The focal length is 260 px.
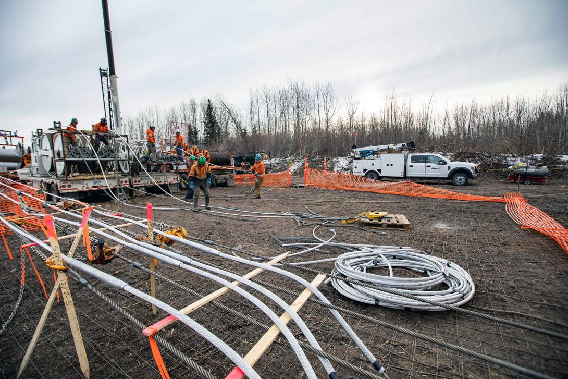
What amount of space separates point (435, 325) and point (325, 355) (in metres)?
1.79

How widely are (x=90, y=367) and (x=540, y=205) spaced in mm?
12206

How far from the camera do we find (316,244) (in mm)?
5047

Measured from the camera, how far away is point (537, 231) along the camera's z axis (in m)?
5.74

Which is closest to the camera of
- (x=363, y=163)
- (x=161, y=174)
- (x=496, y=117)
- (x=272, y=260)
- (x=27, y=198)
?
(x=272, y=260)

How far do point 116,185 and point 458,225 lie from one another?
11.5m

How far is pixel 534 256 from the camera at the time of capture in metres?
4.41

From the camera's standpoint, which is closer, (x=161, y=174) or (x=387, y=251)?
(x=387, y=251)

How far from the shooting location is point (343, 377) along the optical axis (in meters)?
2.15

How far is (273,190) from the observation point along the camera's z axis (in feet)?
48.3

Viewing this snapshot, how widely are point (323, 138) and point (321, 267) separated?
29.9 m

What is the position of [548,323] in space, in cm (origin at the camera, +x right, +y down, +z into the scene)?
(273, 138, 271)

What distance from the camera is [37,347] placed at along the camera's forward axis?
2.54 metres

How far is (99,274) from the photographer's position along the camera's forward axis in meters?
1.90

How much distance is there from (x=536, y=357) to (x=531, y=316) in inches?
26.1

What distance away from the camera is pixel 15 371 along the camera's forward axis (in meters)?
2.30

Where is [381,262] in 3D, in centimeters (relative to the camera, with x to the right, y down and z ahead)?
(148, 111, 400)

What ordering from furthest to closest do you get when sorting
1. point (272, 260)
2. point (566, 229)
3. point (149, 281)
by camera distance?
point (566, 229) > point (149, 281) > point (272, 260)

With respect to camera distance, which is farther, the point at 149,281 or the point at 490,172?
the point at 490,172

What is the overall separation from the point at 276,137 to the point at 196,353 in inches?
1374

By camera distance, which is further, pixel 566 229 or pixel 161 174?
pixel 161 174

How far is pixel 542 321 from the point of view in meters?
2.73

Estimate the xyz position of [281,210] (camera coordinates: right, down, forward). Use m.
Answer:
(-0.08, 0.70, 8.78)
